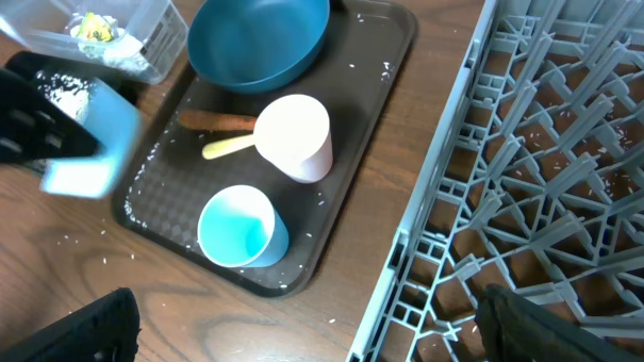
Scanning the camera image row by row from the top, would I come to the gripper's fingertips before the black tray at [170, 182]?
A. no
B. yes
A
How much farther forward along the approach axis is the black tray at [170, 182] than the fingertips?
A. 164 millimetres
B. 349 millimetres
B
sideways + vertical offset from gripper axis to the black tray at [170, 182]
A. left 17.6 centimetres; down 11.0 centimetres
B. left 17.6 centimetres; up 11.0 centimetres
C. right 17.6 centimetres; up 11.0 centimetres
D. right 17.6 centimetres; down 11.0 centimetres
A
